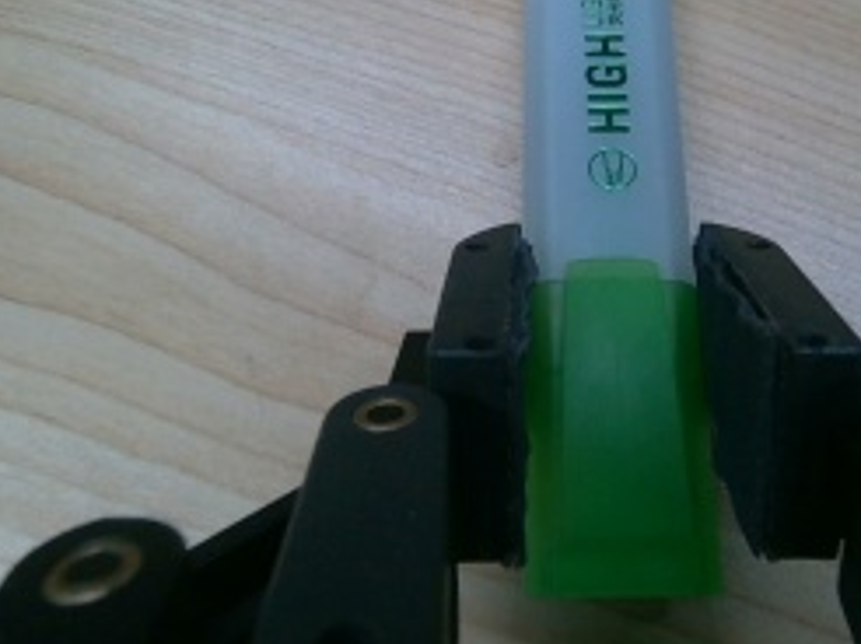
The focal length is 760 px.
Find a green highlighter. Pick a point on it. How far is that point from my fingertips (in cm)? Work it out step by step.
Where the fingertips would meet: pixel (605, 275), depth ≈ 11.2 cm
Green highlighter: pixel (621, 484), depth ≈ 7.8 cm
Ahead = object depth − fingertip depth = 7.8 − 11.2 = -3.4 cm
Right of the fingertips ≈ -0.1 cm
Down from the fingertips ≈ 2.0 cm
Straight-line distance = √(ahead² + right² + down²) = √((-3.4)² + (-0.1)² + 2.0²) = 3.9 cm
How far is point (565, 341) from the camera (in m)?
0.08
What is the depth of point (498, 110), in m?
0.13
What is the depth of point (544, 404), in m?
0.08
